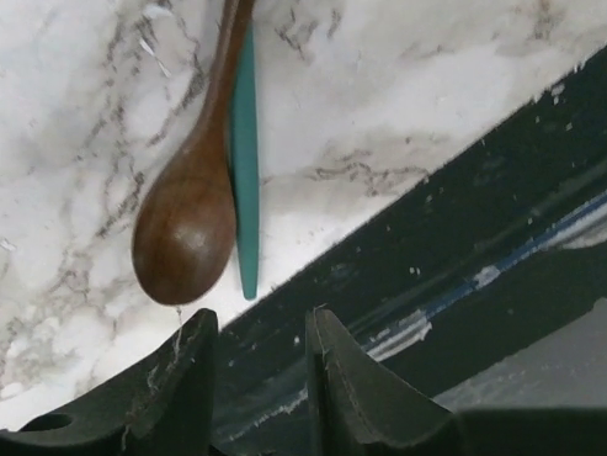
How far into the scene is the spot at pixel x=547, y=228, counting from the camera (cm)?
Roughly 21.3 cm from the viewpoint.
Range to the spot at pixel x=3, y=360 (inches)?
Close to 8.3 in.
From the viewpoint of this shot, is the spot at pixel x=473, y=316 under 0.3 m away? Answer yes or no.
yes
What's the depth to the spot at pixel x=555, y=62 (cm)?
The spot at pixel x=555, y=62 sits about 16.6 cm away.
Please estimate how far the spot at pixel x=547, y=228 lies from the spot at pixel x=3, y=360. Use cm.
I get 22.6 cm.
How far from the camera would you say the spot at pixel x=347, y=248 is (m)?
It's roughly 0.203 m from the lens.
